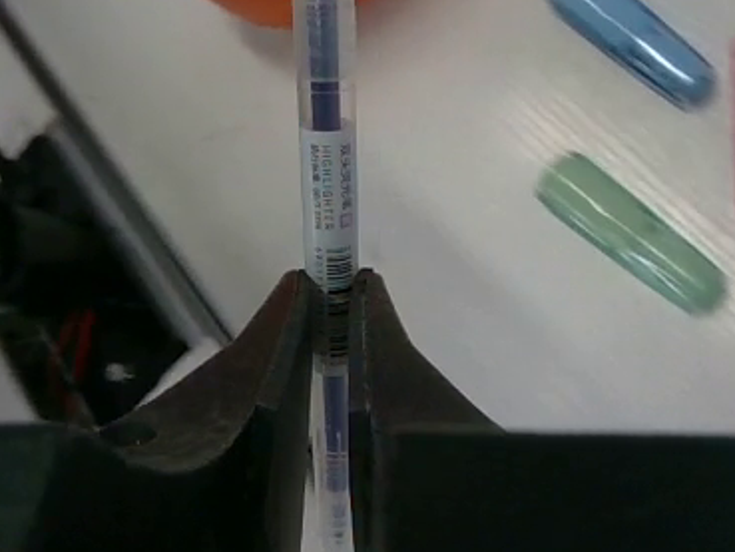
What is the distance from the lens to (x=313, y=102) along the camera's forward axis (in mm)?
130

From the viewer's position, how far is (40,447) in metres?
0.035

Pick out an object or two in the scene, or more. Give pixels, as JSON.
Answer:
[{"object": "clear pen", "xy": [317, 18]}]

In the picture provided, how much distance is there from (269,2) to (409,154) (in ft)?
0.334

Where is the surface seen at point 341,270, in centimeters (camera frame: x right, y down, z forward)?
(-0.5, -0.1, 14.0)

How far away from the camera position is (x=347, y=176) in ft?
0.449

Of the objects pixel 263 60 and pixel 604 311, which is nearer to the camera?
pixel 604 311

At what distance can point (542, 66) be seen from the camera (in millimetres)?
356

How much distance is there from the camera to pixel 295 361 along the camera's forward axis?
0.104 metres

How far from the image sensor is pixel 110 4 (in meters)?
0.512

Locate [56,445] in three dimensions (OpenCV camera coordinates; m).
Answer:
(-0.014, 0.007, 0.035)

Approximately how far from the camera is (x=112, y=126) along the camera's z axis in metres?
0.490

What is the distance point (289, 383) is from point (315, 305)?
0.035 m

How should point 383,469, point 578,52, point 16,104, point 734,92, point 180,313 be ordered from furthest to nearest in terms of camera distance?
point 16,104 > point 180,313 > point 578,52 > point 734,92 > point 383,469

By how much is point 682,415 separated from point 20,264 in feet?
1.058

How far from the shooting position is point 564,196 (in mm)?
331

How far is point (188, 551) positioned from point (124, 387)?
403 mm

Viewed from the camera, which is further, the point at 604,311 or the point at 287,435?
the point at 604,311
